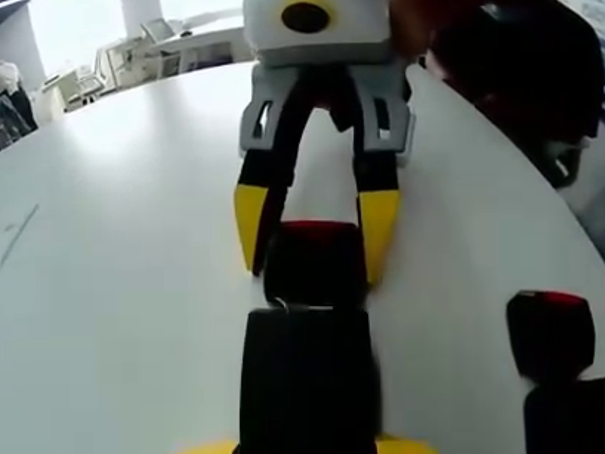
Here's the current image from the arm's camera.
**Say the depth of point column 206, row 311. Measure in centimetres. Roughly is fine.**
16 centimetres

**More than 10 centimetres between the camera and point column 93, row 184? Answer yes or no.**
Yes

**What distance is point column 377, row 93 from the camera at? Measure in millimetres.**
166 millimetres

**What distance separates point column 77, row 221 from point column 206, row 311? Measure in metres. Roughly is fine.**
0.18 metres

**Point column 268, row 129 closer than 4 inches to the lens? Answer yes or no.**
No

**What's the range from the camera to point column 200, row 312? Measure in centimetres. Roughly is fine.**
16 centimetres

